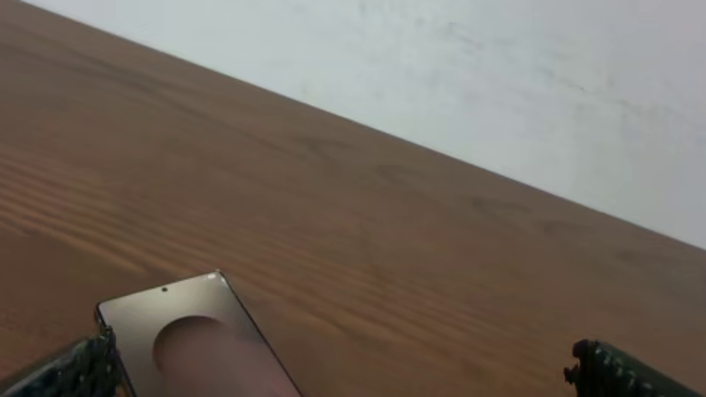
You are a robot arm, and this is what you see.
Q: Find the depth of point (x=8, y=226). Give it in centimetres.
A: 30.0 cm
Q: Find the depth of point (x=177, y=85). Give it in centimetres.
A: 53.2 cm
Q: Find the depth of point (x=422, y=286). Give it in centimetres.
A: 39.3 cm
